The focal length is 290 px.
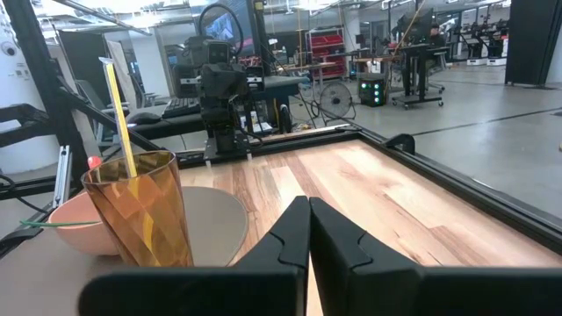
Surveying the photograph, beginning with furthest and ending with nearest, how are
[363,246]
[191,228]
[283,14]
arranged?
[283,14], [191,228], [363,246]

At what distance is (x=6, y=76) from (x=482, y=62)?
7137 millimetres

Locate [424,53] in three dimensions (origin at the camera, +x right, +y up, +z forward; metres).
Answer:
(2.015, 1.517, 4.060)

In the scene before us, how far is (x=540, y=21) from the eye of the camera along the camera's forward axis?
417.5 centimetres

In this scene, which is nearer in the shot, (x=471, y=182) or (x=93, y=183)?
(x=93, y=183)

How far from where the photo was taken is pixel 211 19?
3.771 feet

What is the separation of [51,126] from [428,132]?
3.509 m

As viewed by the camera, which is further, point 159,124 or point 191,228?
point 159,124

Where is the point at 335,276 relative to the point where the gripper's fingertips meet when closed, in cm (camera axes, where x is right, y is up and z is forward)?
(0.2, -1.0, -3.9)

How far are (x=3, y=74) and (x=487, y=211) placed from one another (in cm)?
410.0

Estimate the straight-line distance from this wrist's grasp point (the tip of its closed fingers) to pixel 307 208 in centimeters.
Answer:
1.7

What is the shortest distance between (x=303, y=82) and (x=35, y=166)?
11.566 ft

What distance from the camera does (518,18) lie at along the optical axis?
4386 millimetres

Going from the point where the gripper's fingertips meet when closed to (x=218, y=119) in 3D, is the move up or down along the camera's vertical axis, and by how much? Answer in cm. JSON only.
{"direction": "up", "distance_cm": 11.8}

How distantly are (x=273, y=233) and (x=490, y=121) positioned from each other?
428.7 cm

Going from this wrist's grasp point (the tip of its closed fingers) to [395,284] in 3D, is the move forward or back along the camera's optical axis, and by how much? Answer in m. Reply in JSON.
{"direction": "back", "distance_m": 0.068}

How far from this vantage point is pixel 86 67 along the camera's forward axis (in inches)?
111.92

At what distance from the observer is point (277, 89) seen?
3.976 feet

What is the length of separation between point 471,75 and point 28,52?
665.3 cm

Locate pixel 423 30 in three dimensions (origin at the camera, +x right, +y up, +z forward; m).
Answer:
(1.973, 1.818, 3.997)

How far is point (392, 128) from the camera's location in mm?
3551

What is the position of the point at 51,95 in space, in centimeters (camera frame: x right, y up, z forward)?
(-51.4, 14.1, 62.4)

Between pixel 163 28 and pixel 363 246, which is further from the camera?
pixel 163 28

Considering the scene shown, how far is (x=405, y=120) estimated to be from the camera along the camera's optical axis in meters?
3.819

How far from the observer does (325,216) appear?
0.285ft

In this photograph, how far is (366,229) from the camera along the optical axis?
15.76 inches

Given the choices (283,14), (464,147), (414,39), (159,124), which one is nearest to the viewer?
(159,124)
